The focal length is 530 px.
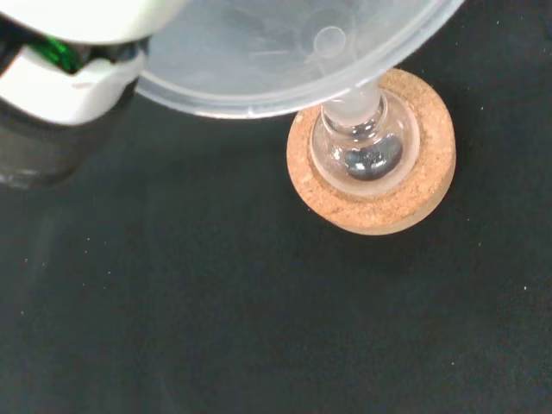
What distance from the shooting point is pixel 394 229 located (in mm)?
257

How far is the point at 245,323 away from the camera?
0.923 feet

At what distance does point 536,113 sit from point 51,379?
0.302m

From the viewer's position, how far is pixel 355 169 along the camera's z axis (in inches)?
9.55

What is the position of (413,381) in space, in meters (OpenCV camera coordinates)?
(0.063, 0.082, 0.249)

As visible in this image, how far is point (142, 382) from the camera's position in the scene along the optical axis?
0.294m

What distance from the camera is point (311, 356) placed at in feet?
0.875

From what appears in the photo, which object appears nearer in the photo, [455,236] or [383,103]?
[383,103]

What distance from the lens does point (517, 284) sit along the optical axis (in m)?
0.243

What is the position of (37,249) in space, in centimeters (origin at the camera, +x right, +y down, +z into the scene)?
(-15.2, 2.6, 33.5)

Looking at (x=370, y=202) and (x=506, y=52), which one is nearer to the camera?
(x=370, y=202)

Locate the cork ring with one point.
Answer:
(427, 180)

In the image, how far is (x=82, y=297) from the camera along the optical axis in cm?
31.7

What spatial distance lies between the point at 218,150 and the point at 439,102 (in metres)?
0.128

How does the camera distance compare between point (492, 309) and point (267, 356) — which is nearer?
point (492, 309)

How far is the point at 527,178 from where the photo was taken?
0.250m

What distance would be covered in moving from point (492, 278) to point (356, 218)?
69mm

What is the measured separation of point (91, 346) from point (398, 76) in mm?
226

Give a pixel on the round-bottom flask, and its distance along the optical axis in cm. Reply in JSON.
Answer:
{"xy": [366, 147], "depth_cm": 23.2}
